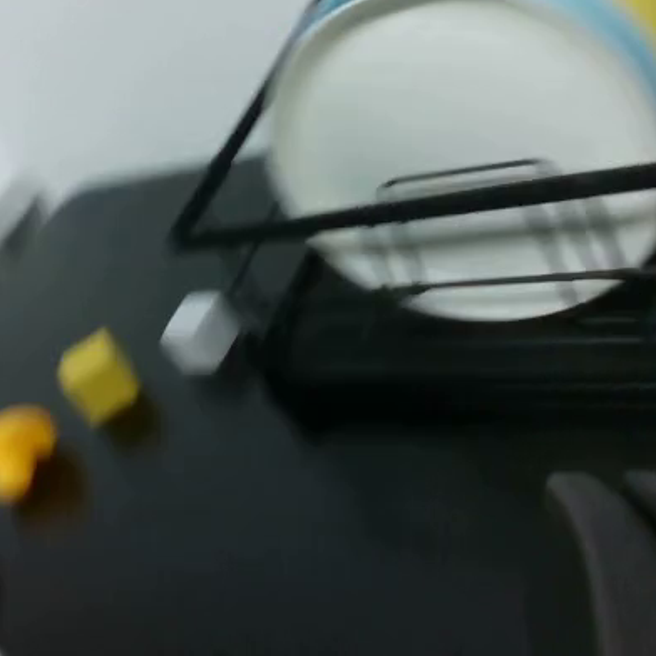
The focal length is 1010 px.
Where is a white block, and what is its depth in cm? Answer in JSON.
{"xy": [201, 333], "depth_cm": 62.6}
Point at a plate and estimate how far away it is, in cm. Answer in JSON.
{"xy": [417, 79], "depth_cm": 47.4}
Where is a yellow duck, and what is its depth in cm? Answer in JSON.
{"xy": [15, 437], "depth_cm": 62.6}
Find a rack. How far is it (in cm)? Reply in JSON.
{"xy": [338, 350], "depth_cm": 56.6}
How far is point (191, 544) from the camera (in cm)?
52.8
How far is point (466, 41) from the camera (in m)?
0.450
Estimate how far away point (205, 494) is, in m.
0.550
